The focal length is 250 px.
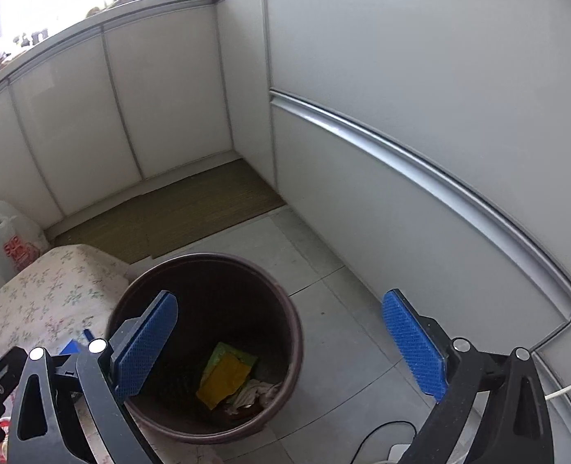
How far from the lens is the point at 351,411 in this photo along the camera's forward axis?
41.2 centimetres

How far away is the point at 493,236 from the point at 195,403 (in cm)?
58.0

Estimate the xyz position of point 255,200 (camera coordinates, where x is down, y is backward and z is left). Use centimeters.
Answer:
(-11.4, -90.2, 10.9)

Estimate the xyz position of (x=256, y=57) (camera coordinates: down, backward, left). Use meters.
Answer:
(-0.452, -0.542, 0.074)

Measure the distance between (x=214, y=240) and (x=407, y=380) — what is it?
2.180ft

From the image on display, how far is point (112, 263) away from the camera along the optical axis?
560 mm

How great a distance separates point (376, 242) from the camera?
449mm

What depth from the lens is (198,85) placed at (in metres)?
0.781

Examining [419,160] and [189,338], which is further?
[189,338]

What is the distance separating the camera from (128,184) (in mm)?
872

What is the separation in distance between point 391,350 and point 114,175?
1084 mm

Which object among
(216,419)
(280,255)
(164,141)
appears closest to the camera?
(216,419)

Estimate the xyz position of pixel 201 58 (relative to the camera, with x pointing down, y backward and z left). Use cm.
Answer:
(-62.0, -71.8, 30.0)

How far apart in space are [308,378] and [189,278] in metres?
0.330

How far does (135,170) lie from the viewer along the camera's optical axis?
33.63 inches

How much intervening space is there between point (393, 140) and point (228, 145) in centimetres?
83.6

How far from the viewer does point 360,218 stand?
46.7 cm

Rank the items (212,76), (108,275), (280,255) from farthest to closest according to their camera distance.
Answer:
(212,76)
(280,255)
(108,275)

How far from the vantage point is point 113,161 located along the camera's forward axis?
2.543ft

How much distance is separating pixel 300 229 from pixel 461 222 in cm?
55.0

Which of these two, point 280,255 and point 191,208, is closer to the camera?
point 280,255

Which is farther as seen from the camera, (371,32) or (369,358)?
(369,358)

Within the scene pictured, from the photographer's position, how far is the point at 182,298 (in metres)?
0.383
